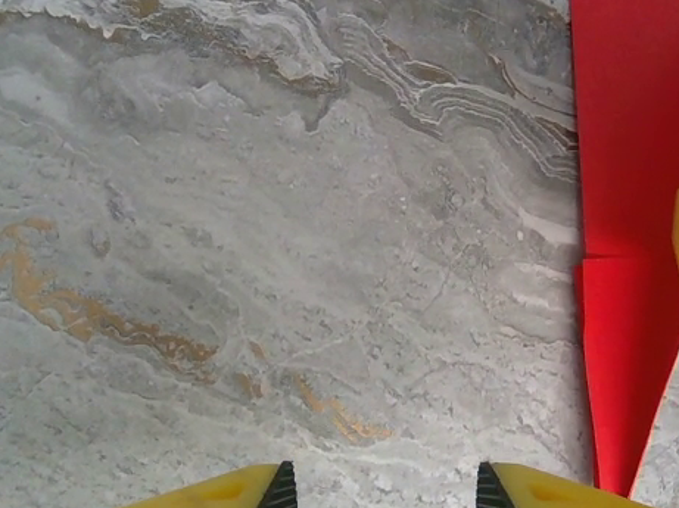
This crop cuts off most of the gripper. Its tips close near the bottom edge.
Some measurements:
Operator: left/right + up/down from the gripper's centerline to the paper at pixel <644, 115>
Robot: Right by 9.0cm / up by 3.6cm
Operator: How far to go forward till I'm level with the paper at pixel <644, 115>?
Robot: 13.9cm
